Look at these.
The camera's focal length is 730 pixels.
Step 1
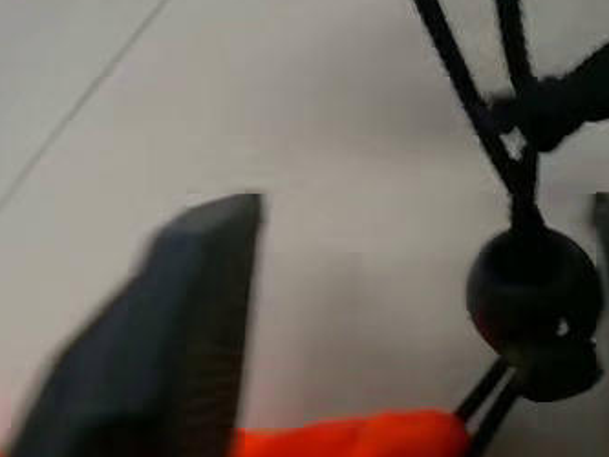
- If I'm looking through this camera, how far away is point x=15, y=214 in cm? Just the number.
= 24.3
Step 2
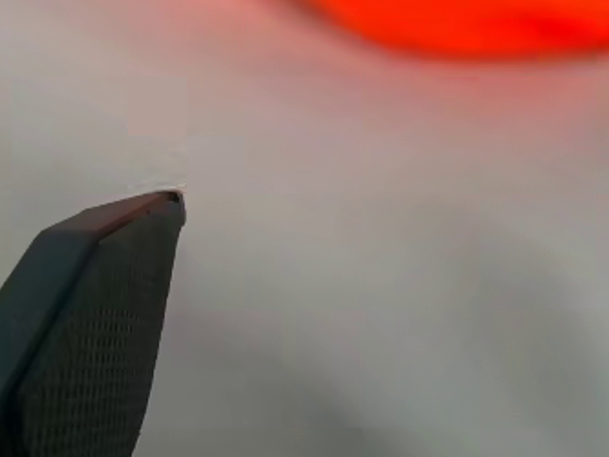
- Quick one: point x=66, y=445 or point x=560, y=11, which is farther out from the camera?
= point x=560, y=11
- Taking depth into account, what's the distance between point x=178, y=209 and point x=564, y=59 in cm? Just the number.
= 12.9
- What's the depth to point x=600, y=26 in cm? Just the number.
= 18.4
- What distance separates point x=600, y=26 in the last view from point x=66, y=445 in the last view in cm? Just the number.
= 17.0
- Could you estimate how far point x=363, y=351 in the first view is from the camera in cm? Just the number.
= 11.6
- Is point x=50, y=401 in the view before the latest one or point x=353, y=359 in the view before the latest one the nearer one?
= point x=50, y=401 in the view before the latest one
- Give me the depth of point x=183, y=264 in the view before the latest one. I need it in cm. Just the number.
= 8.0
